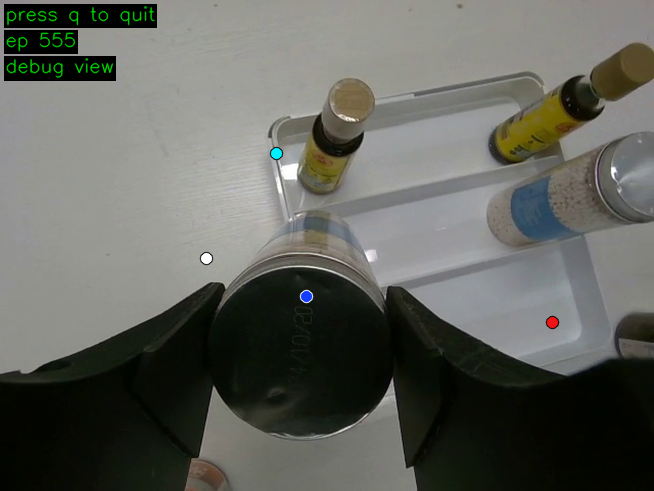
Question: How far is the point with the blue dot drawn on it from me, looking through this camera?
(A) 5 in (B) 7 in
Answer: (A)

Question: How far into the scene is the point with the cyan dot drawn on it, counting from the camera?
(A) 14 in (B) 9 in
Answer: (A)

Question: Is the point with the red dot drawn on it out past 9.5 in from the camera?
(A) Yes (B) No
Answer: (A)

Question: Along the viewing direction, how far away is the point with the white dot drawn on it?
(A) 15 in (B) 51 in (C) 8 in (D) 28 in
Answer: (A)

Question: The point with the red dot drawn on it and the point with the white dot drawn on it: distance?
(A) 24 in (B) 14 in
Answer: (B)

